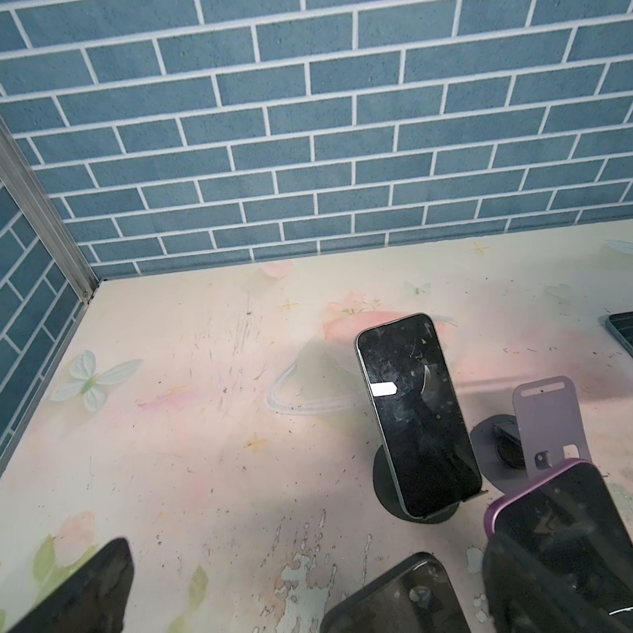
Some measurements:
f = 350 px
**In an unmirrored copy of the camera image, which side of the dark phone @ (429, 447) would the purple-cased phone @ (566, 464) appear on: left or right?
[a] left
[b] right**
b

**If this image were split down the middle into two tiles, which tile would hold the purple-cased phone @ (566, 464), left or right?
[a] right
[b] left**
a

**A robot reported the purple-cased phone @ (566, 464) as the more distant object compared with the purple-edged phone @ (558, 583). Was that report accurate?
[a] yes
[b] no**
a

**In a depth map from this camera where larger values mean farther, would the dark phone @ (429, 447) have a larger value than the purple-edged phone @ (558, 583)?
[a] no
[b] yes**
b

